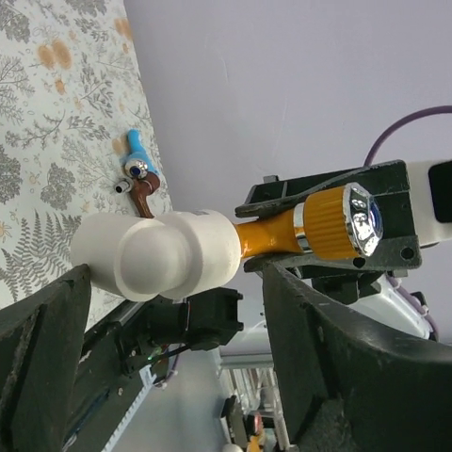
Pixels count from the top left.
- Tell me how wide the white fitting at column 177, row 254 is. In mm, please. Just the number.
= 33
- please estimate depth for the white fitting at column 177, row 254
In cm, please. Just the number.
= 15.4
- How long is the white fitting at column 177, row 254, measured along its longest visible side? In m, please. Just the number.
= 0.078
